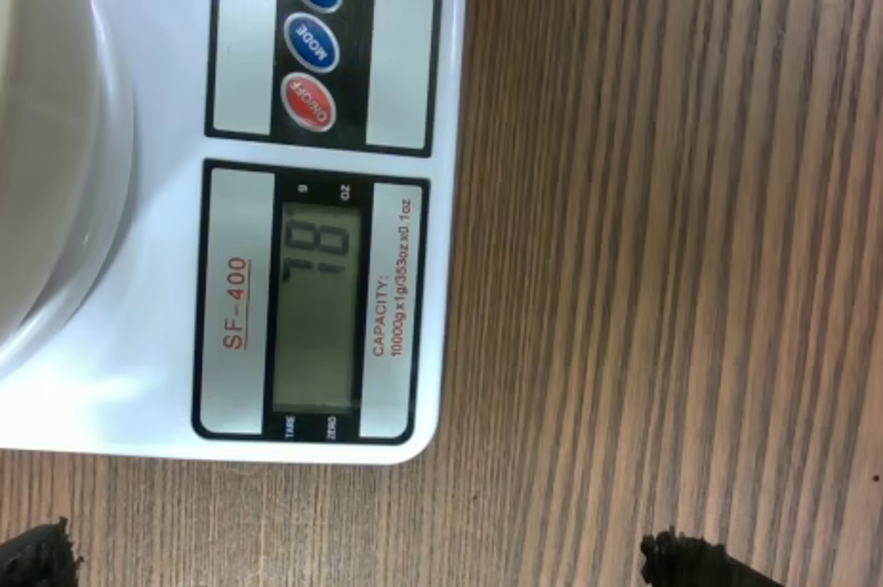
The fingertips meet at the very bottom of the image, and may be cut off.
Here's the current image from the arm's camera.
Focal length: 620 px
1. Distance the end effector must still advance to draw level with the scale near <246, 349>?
Approx. 6.6 centimeters
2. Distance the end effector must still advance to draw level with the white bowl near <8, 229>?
Approx. 0.8 centimeters
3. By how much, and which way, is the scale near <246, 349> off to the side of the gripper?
Left by 3.2 centimeters
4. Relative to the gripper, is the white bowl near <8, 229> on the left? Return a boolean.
True
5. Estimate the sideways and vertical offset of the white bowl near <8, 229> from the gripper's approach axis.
Left by 4.8 centimeters and up by 5.0 centimeters
